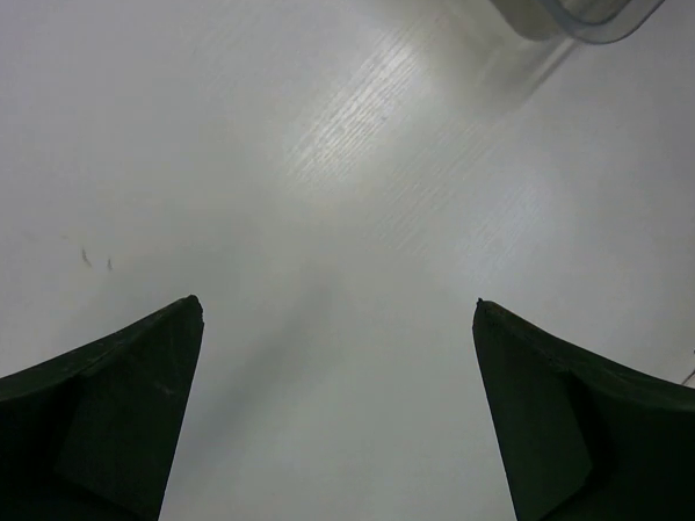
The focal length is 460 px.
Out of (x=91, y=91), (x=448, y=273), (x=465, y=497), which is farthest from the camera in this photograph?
(x=465, y=497)

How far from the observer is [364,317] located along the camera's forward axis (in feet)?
1.20

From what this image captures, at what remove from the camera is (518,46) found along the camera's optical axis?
1.168 ft

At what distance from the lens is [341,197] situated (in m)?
0.35

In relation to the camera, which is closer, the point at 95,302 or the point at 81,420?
the point at 81,420

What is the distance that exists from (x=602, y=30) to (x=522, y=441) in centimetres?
28.5

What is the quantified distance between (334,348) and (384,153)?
0.520 ft

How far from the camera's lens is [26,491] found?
0.233ft

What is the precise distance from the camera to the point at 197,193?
332mm

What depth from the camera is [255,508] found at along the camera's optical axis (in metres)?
0.37

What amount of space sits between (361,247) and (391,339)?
0.08 metres

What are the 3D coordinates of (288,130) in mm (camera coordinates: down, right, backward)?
(-96, -44, -337)

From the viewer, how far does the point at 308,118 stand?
1.110ft

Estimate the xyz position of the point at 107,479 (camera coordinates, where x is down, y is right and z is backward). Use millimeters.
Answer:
(44, -48, -93)

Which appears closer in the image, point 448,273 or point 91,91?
point 91,91

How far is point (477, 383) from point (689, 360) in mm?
217

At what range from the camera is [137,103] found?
31.9cm
